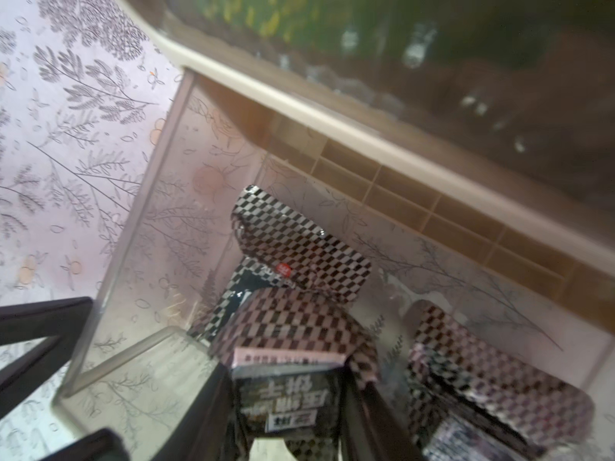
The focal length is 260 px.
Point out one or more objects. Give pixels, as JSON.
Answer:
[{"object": "black cookie packet", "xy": [281, 403]}]

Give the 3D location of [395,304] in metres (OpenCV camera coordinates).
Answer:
(0.044, 0.035, 0.136)

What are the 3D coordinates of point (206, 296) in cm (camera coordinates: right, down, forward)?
(-6.1, 3.7, 15.0)

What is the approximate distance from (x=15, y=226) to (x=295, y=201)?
0.627 ft

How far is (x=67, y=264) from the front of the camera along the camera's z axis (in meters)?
0.15

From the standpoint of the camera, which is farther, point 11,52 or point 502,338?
point 11,52

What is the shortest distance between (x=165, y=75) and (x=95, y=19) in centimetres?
6.2

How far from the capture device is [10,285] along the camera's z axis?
0.16m

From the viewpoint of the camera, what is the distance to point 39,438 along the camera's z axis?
0.512ft

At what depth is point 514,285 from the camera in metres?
0.13

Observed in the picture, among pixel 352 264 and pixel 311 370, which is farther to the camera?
pixel 352 264

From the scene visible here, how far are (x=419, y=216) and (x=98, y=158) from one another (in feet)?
0.63

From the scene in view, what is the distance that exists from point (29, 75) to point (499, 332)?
31.2cm

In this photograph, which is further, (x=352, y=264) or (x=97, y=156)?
(x=97, y=156)

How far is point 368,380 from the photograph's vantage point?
76 millimetres

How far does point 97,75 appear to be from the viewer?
151 mm

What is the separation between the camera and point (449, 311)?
0.439 ft

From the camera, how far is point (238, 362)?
6.8 centimetres
